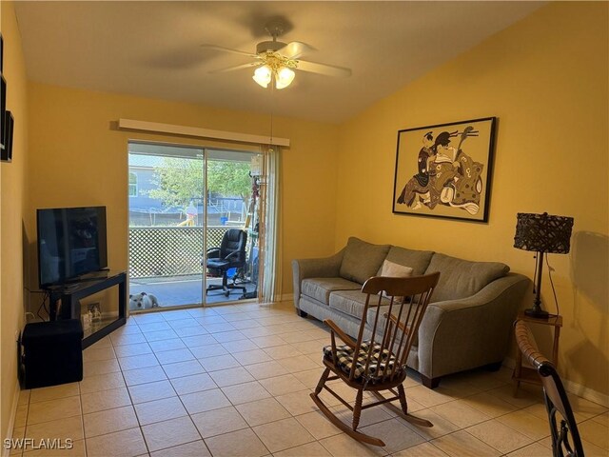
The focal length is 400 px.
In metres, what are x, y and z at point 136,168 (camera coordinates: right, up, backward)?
(-1.90, 0.67, -4.57)

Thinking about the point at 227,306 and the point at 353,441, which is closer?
the point at 353,441

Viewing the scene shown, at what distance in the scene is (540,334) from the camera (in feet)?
10.8

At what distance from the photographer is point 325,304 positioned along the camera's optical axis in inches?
167

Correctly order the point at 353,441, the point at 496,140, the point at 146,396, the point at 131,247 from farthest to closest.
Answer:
the point at 131,247 > the point at 496,140 > the point at 146,396 > the point at 353,441

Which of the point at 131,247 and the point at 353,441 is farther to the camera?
the point at 131,247

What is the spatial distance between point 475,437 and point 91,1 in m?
3.80

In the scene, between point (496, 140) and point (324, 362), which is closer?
point (324, 362)

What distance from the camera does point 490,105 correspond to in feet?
12.1

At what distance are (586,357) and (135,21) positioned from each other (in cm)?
422

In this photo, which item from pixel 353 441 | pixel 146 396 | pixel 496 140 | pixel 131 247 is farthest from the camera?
pixel 131 247

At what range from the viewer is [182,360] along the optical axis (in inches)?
133

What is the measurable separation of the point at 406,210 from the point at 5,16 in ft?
12.3

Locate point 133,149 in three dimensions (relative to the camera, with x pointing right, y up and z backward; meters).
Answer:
(-1.92, 0.88, -4.54)

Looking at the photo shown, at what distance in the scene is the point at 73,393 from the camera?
2768 millimetres

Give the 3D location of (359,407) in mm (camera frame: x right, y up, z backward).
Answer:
(323, -1059, -2379)

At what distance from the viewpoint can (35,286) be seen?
3926 millimetres

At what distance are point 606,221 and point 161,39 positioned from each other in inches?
145

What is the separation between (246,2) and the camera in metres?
2.87

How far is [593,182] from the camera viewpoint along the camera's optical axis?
296 cm

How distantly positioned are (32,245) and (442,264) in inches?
155

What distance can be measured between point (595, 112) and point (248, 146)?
11.6 ft

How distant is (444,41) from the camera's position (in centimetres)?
363
